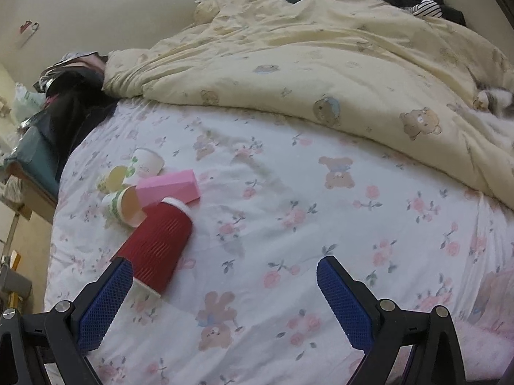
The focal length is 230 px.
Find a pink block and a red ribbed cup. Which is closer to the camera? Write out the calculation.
Pink block: at (179, 185), depth ≈ 34.7 cm
Red ribbed cup: at (153, 249), depth ≈ 26.9 cm
Compare the depths: 26.9 < 34.7
Closer to the camera: red ribbed cup
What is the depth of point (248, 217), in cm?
32.4
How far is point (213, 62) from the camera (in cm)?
52.1
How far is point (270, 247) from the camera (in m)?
0.281
